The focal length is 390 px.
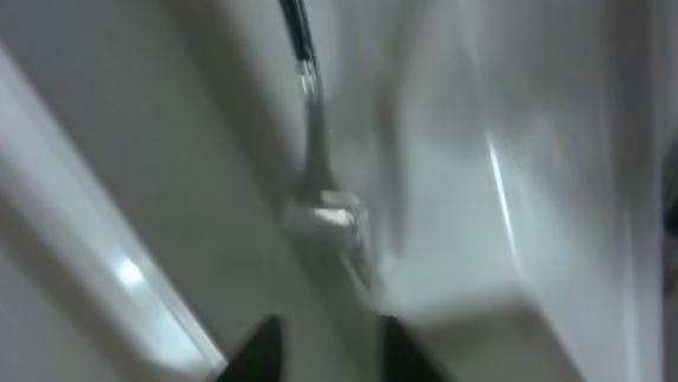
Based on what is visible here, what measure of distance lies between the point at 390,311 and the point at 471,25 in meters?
0.105

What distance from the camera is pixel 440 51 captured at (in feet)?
0.361

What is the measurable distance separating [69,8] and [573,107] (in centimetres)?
15.0

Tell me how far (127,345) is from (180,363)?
0.96 inches

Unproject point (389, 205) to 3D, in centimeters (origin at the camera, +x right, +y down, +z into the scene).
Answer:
(1.7, 0.5, 13.3)

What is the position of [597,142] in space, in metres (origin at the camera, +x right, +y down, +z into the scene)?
(0.083, -0.016, 0.125)

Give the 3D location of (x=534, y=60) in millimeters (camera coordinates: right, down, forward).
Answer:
(56, -37, 111)

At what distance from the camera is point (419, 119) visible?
11.9 centimetres

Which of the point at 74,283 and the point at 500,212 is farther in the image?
the point at 74,283

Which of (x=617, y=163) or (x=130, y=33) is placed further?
(x=617, y=163)

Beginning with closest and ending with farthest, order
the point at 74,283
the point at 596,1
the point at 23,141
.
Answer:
the point at 596,1, the point at 23,141, the point at 74,283

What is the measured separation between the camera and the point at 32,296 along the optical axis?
0.506 feet

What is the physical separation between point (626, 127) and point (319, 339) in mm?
137

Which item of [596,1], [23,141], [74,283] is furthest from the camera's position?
[74,283]

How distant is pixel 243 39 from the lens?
110 millimetres

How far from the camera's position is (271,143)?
125 millimetres

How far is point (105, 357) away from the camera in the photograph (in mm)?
170

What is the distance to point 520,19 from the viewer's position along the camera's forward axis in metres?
0.105

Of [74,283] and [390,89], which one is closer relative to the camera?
[390,89]

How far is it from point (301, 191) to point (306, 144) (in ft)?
0.056

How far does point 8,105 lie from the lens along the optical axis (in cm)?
12.0

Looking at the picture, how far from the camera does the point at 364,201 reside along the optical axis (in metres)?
0.132

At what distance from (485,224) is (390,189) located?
36mm
